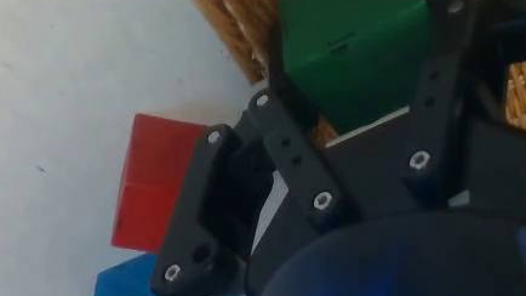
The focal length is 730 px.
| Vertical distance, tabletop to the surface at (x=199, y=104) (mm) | 0 |
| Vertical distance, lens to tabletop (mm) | 291 |
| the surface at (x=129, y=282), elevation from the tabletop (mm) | 18 |
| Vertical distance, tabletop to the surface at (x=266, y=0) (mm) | 48 |
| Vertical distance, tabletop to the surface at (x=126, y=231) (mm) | 49 |
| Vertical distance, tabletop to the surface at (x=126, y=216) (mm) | 49 |
